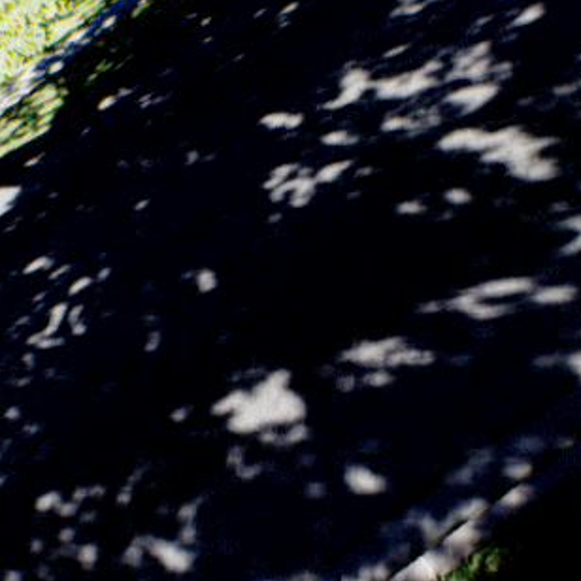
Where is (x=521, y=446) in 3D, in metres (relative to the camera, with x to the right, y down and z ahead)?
(1.39, 0.95, 3.51)

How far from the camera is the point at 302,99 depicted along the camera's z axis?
7037 millimetres

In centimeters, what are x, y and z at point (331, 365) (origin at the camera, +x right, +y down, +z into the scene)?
(31, 59, 454)

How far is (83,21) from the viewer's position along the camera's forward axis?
1279 cm

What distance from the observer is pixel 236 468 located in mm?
4357

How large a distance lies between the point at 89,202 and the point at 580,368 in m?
6.34

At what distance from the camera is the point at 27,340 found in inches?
264

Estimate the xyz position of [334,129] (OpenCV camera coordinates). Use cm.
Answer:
(47, -162, 638)

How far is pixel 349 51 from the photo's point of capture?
23.5 ft

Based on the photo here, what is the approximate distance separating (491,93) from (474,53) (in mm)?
704

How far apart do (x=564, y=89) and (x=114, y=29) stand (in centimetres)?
866

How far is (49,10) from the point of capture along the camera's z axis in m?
14.6

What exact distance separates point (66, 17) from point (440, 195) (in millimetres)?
11459

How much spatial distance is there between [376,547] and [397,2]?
6.23m

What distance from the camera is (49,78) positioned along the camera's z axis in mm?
11343

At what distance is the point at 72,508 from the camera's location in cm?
487

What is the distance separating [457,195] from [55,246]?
16.7 ft

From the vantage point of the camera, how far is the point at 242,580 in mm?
3802
